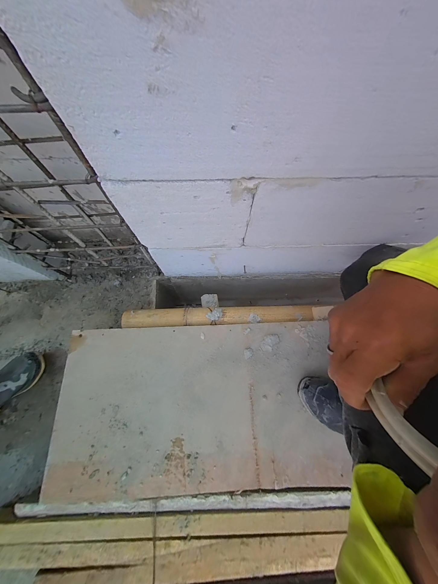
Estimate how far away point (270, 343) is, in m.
0.540
